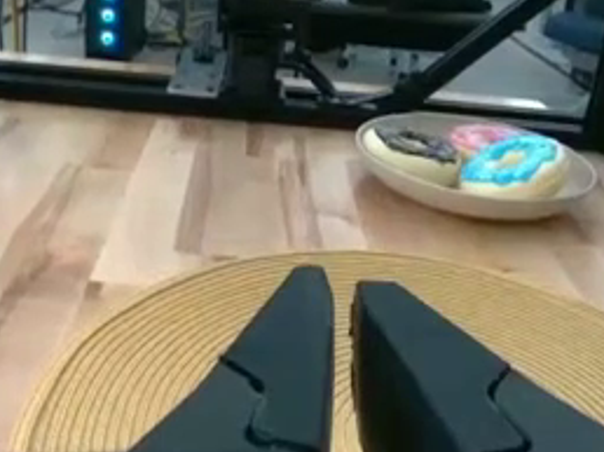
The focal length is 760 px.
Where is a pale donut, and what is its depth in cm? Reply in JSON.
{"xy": [410, 151], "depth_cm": 50.4}
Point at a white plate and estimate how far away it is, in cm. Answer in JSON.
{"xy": [474, 207], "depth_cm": 45.6}
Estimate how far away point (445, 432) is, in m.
0.064
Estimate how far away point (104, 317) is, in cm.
33.0
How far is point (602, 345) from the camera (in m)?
0.347
